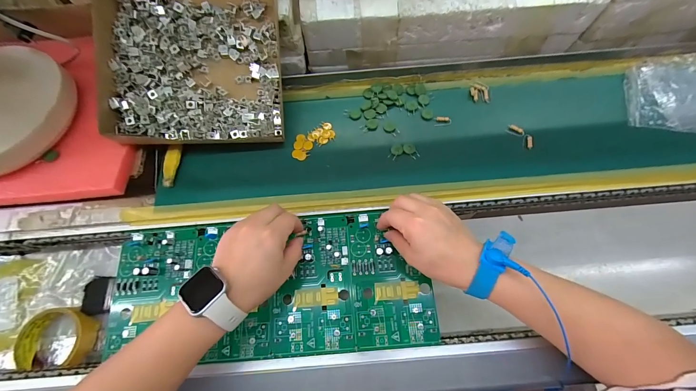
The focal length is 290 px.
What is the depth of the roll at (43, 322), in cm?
41.0
